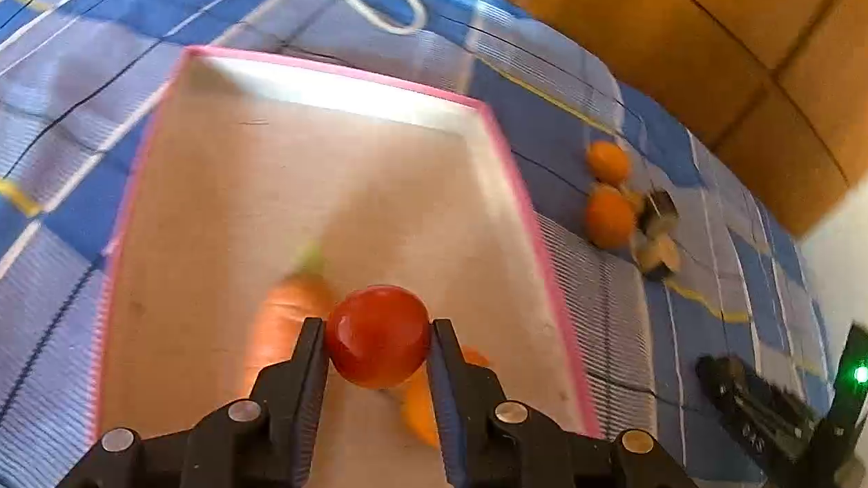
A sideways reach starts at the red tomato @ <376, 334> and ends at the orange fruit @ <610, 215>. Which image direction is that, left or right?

right

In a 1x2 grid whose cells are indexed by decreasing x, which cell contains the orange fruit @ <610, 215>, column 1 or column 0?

column 0

